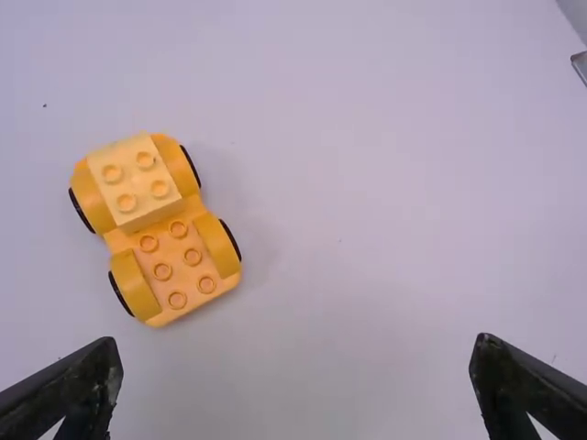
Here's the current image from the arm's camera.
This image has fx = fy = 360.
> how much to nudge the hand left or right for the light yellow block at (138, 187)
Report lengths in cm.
Left by 7.4 centimetres.
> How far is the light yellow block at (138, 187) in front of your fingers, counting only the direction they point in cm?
8.7 centimetres.
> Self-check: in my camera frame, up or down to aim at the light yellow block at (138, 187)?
Up.
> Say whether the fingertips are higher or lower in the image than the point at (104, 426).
Higher.
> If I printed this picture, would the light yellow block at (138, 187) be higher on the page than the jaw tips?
Yes.
